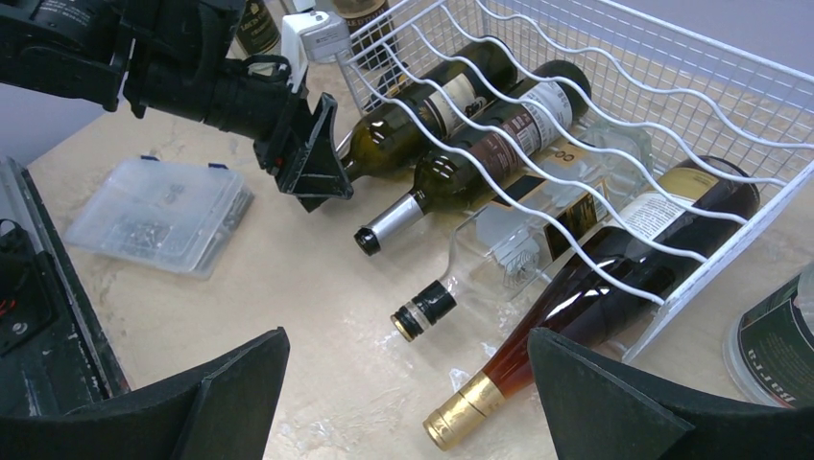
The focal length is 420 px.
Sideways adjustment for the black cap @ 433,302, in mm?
Right 20 mm.
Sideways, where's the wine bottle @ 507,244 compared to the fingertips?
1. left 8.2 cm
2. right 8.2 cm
2
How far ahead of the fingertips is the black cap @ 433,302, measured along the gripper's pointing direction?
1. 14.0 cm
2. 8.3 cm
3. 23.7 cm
1
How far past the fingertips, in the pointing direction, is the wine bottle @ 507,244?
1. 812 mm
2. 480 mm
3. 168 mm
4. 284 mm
3
